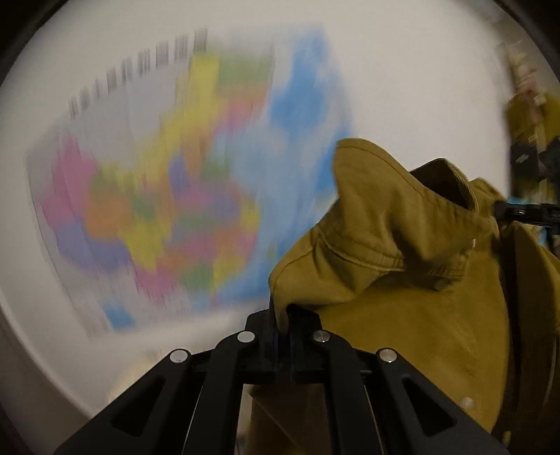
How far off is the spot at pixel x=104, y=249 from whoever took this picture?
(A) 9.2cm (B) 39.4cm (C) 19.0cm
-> B
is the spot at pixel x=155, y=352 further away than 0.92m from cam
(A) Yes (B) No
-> B
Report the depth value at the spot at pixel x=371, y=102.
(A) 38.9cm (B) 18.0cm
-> A
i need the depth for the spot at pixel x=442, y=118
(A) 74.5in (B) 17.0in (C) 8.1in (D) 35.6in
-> B
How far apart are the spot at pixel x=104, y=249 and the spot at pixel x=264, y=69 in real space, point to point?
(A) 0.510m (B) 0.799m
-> A
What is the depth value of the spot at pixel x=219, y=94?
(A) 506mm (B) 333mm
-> B
